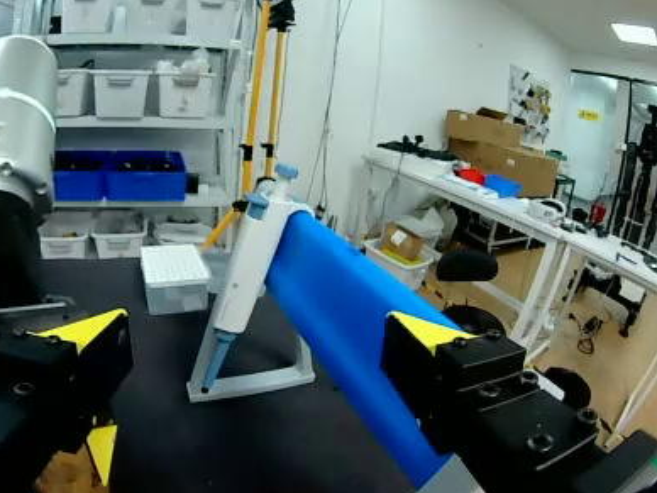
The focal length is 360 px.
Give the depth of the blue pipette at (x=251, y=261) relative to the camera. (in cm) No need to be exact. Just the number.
27

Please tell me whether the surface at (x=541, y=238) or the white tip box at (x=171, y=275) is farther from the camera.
surface at (x=541, y=238)

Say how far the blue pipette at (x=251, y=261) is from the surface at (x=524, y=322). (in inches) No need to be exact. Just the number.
67

